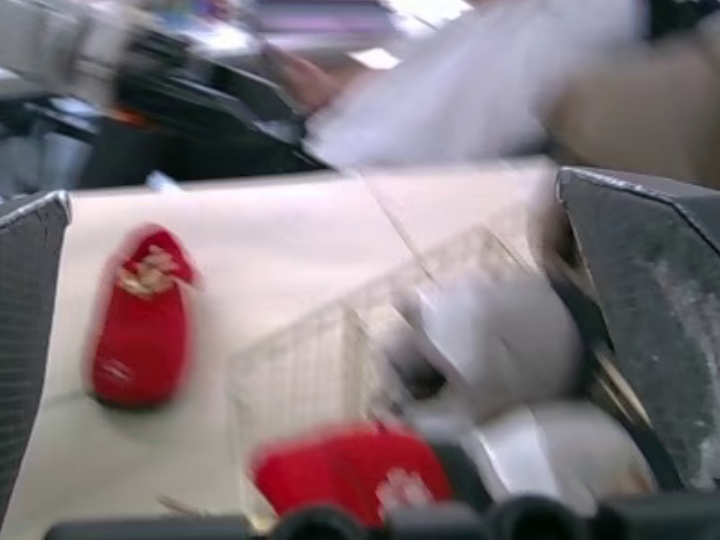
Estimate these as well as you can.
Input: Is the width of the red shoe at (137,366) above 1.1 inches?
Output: yes
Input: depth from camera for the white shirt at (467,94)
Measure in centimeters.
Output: About 103.0 centimeters.
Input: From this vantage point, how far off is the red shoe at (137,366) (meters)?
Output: The red shoe at (137,366) sits about 0.465 meters away.
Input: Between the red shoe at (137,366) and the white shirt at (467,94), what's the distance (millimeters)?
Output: It comes to 722 millimeters.
